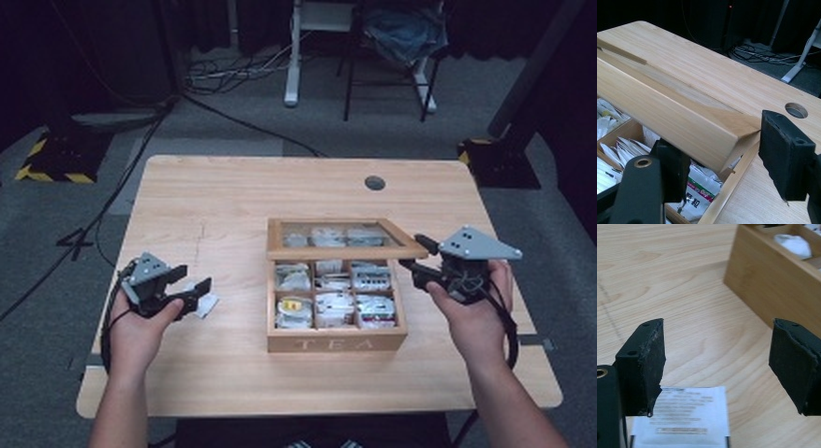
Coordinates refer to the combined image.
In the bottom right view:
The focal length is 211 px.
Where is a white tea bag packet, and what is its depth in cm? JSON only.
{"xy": [680, 425], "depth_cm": 15.3}
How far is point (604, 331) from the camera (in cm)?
19.4
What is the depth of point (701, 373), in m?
0.182
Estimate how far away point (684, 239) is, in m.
0.332
